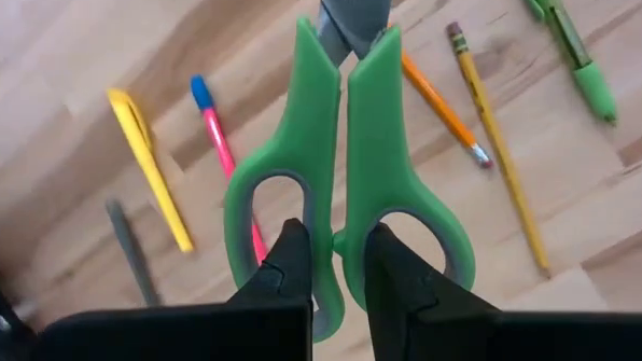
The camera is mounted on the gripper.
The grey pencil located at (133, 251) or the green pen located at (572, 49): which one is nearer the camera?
the green pen
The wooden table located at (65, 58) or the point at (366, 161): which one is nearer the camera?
the point at (366, 161)
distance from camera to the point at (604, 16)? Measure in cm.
It's about 22 centimetres away.
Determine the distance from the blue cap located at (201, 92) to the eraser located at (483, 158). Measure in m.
approx 0.20 metres
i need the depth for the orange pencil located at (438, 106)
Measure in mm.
Somewhere near 236 millimetres.
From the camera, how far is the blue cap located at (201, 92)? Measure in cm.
I'd say 25 centimetres.
